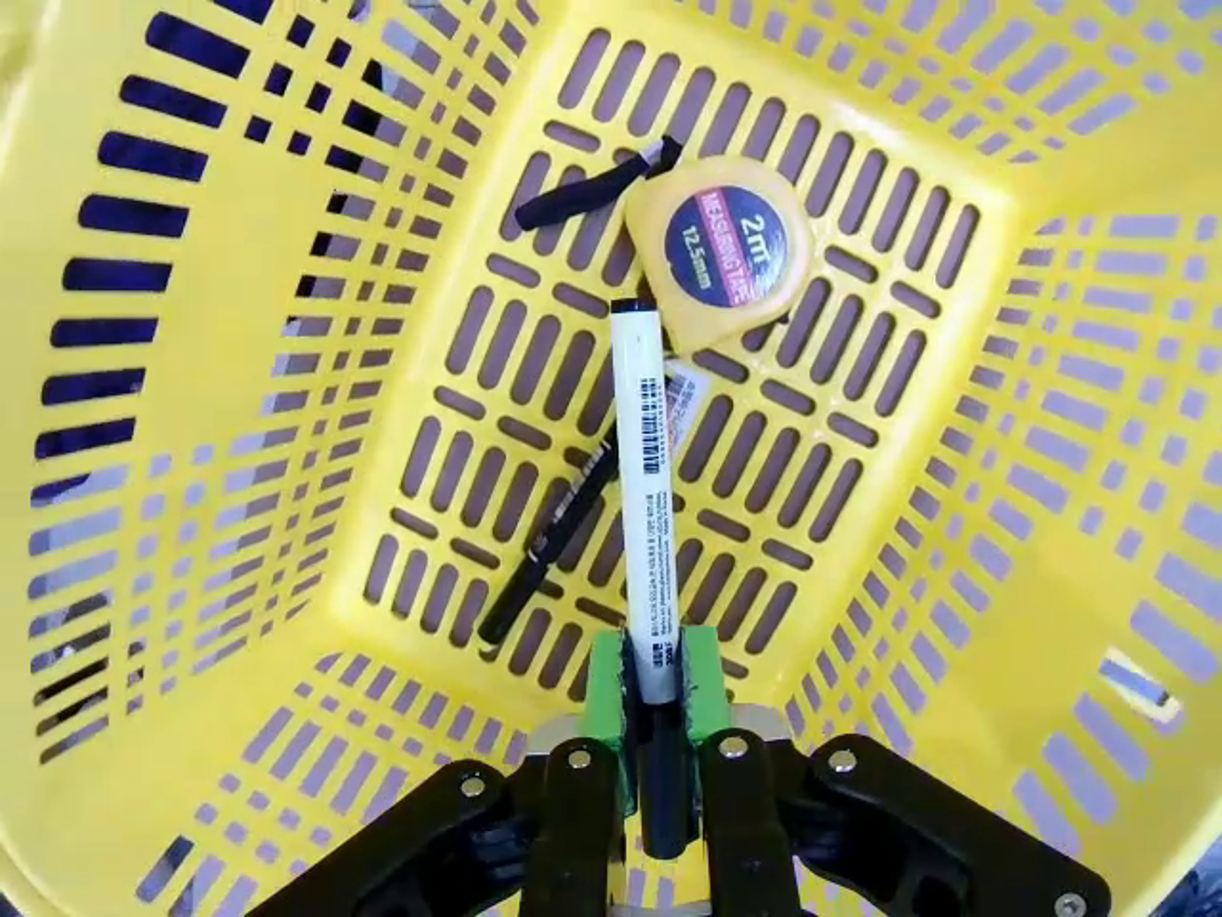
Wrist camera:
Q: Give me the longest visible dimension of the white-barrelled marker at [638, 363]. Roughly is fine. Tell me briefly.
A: 8 cm, roughly.
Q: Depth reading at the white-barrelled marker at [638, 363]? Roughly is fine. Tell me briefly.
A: Around 13 cm.
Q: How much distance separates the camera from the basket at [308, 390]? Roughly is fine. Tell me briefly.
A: Around 20 cm.
